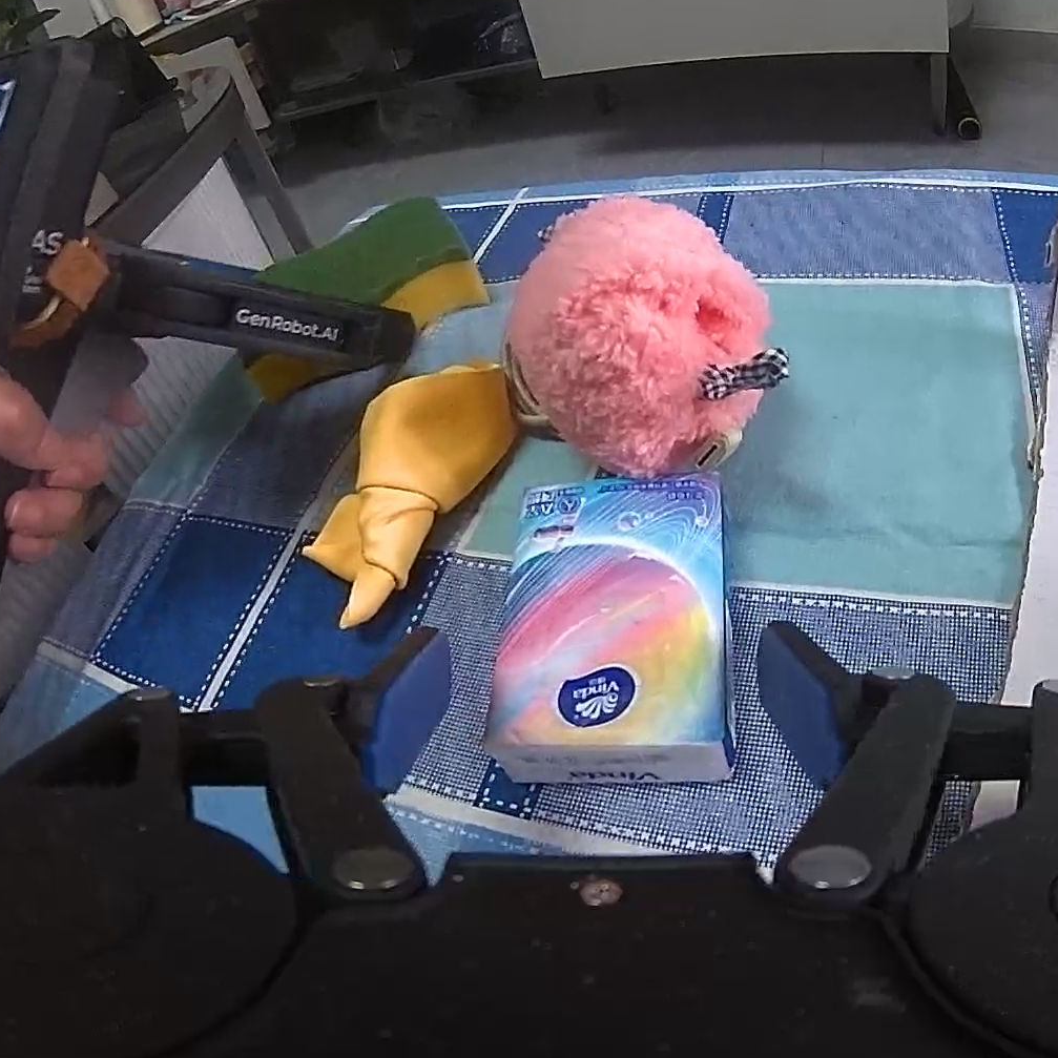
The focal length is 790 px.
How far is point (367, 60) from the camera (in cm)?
130.6
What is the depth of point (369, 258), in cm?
29.7
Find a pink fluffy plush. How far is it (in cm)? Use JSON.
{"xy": [634, 296], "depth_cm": 18.2}
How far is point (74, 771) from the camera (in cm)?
6.7
